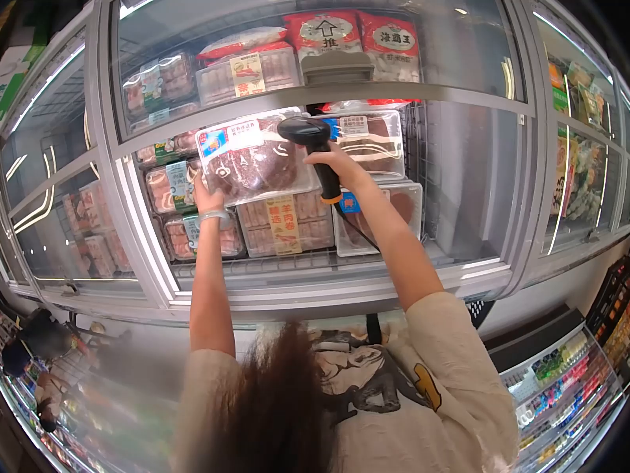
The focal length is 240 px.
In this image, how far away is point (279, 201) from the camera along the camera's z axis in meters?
0.598

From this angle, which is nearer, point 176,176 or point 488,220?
point 488,220

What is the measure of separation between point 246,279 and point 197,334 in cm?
30.9

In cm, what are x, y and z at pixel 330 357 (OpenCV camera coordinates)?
(2.6, 17.7, 32.5)

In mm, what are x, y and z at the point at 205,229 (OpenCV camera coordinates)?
(-185, -12, 380)

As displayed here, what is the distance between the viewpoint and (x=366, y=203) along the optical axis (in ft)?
1.193

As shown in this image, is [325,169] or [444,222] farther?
[444,222]

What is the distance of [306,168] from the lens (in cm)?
48.1

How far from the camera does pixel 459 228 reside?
0.522 metres

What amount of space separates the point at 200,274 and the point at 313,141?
279 millimetres

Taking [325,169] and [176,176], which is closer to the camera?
[325,169]

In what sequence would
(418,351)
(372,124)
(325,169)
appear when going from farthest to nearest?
(372,124), (325,169), (418,351)

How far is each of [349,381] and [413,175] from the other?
648mm

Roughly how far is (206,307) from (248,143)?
33.4cm

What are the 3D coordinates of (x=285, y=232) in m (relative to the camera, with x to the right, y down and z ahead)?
(-0.077, -0.011, 0.630)

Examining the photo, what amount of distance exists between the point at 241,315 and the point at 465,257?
0.533 meters

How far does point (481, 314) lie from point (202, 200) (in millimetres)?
1241

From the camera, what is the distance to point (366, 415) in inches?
7.28

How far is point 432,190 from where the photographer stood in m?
0.626

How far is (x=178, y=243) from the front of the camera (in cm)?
65.0

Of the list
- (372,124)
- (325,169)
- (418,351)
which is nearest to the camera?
(418,351)

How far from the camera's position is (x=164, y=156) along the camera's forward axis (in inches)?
20.08

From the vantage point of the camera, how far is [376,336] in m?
0.396
